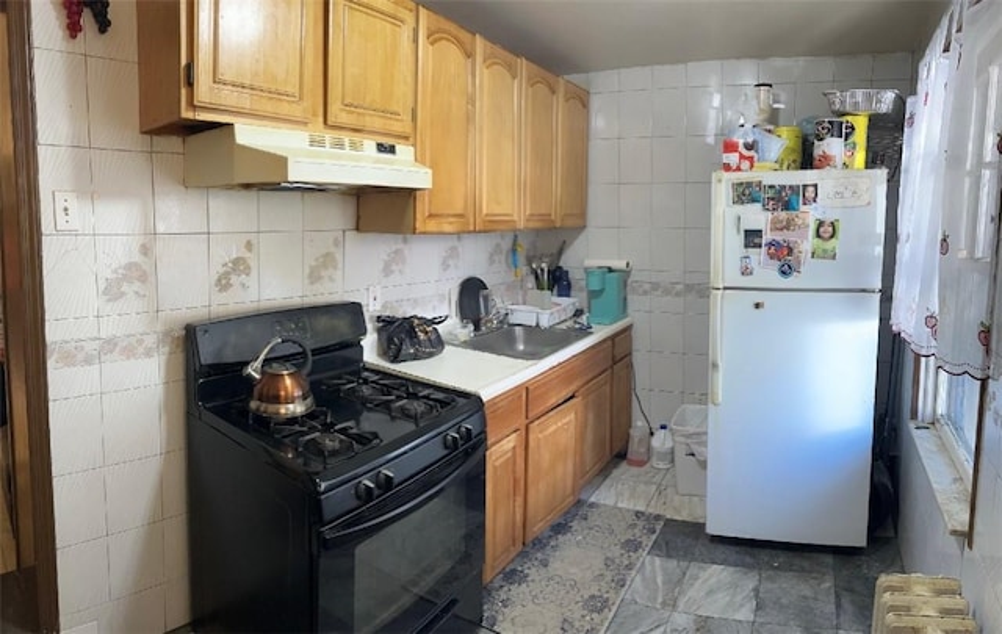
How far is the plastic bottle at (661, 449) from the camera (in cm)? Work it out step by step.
Endpoints: (662, 423), (661, 469)
Physical size ≈ 23.4 cm
Size in the image = √((662 − 661)² + (469 − 423)²) = 46 px
Focal length ≈ 710 px
Depth = focal length × physical size ÷ size in the image = 710 × 23.4 ÷ 46 = 361.2 cm
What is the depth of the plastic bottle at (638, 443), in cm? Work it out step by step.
Endpoints: (641, 421), (636, 466)
Physical size ≈ 24.0 cm
Size in the image = √((641 − 636)² + (466 − 421)²) = 45 px
Depth = focal length × physical size ÷ size in the image = 710 × 24.0 ÷ 45 = 378.7 cm
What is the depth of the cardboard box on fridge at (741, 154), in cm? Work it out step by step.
Endpoints: (733, 137), (733, 172)
Physical size ≈ 13.2 cm
Size in the image = 172 − 137 = 35 px
Depth = focal length × physical size ÷ size in the image = 710 × 13.2 ÷ 35 = 267.8 cm
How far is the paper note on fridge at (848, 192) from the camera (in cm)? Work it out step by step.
Endpoints: (819, 192), (872, 192)
Physical size ≈ 19.2 cm
Size in the image = 872 − 819 = 53 px
Depth = focal length × physical size ÷ size in the image = 710 × 19.2 ÷ 53 = 257.2 cm
